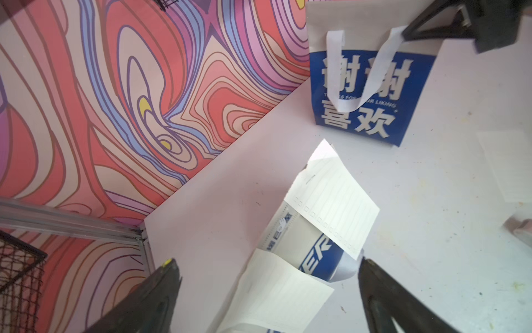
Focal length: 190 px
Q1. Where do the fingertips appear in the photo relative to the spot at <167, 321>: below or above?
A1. Above.

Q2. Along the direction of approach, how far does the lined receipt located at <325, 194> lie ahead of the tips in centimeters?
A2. About 10.4 cm.

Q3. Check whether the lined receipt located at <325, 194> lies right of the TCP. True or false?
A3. True.

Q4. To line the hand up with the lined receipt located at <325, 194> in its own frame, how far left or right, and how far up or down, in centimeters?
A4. Right 6.4 cm and down 3.2 cm.

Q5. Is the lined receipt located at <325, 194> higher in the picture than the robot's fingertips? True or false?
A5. True.

